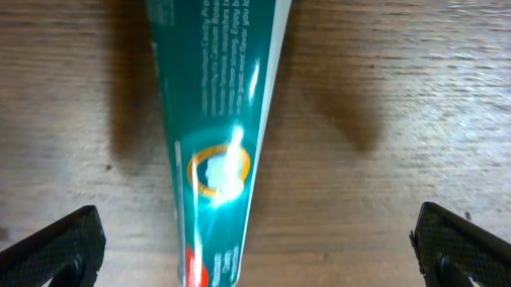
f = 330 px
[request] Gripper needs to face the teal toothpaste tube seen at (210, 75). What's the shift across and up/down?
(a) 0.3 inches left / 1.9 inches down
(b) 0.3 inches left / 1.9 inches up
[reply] b
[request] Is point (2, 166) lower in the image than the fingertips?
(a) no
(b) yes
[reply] a
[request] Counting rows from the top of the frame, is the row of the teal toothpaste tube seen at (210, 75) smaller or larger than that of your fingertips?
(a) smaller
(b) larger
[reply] a
